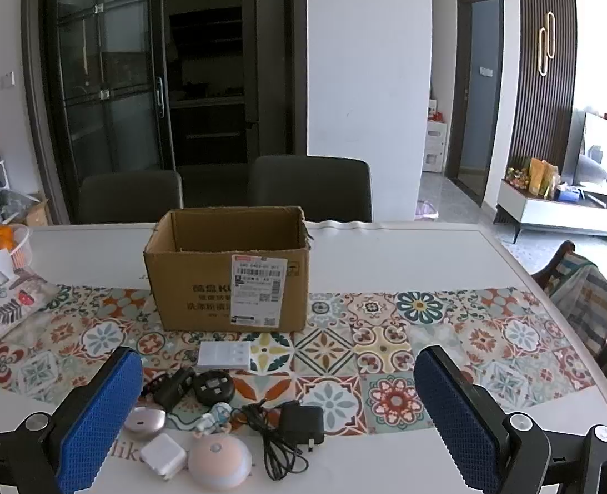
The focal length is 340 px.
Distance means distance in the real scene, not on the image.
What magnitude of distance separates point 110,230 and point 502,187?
278.0 cm

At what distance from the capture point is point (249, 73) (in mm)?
1647

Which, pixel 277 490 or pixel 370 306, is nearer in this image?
pixel 277 490

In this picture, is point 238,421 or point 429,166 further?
point 429,166

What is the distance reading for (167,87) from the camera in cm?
152.1

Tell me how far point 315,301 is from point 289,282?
0.148m

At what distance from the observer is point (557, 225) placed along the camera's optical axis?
2.256 metres

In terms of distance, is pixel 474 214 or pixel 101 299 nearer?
pixel 101 299

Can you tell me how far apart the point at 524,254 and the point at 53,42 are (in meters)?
3.400

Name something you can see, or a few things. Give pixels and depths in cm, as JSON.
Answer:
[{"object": "open cardboard box", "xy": [227, 276], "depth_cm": 46.2}, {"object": "silver oval case", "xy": [145, 421], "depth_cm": 34.3}, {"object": "white square charger", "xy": [162, 455], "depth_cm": 30.8}, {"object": "pinkish round light", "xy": [219, 465], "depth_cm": 30.3}, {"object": "white flat remote", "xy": [225, 356], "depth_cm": 46.4}]

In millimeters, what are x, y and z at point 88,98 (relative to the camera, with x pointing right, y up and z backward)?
(-1184, 846, -1510)

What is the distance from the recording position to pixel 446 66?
3228 mm

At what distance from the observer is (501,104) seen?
2.406 meters

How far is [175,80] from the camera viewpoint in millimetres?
3103

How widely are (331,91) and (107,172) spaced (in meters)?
1.345

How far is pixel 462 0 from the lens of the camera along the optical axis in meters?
2.712

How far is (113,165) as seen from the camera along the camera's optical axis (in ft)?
5.687

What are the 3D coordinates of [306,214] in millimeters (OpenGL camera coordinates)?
(11, 98, -1036)
